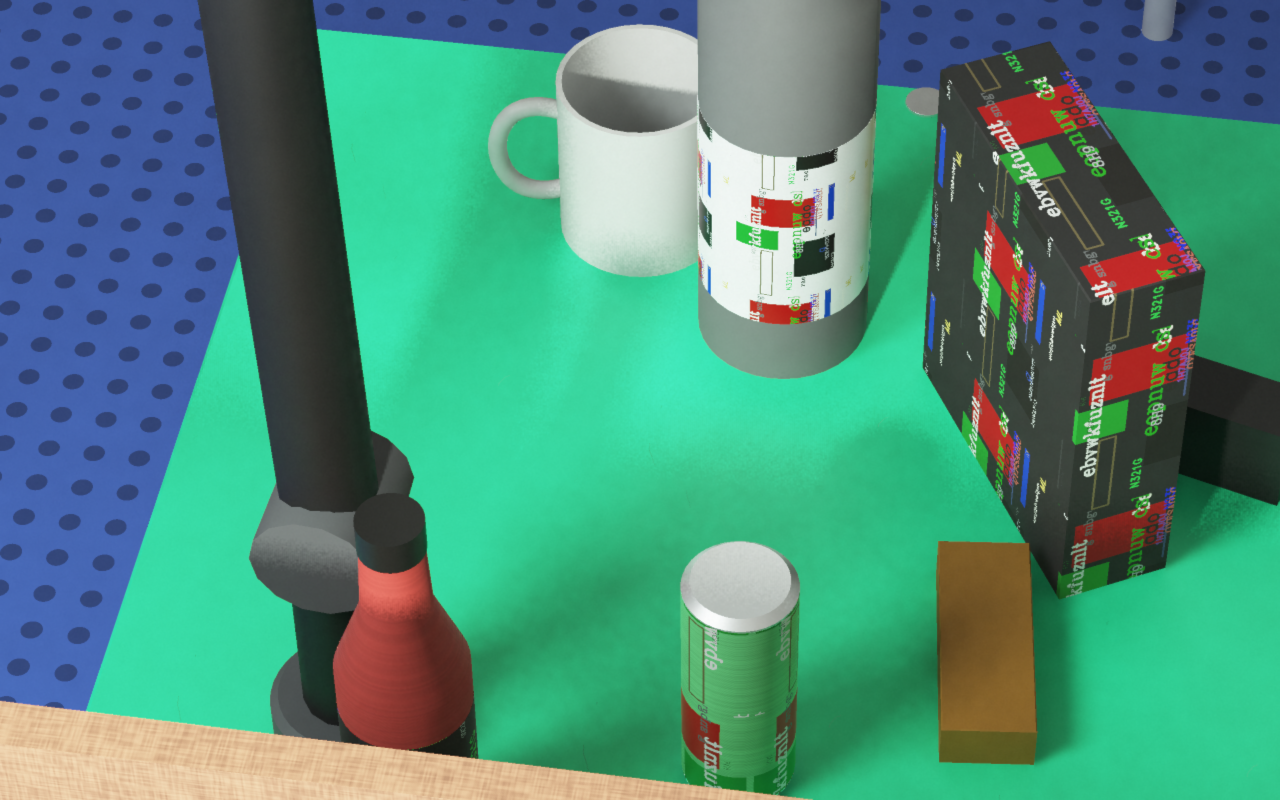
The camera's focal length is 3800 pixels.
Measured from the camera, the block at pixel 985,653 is 1.79 m away.
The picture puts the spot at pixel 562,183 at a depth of 2.00 m.
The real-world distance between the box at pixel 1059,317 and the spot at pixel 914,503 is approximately 0.18 m.
